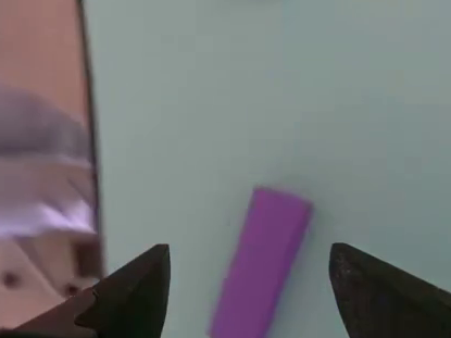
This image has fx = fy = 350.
In gripper-forward terms, how far away is the purple bar block from the tips?
=> approximately 4.5 cm
Identify whether the purple bar block is left or right of the gripper in the image.
=> right
Tell me the up/down offset of the purple bar block relative to the end effector's line of sight in the wrist image.
=> 3.1 cm down
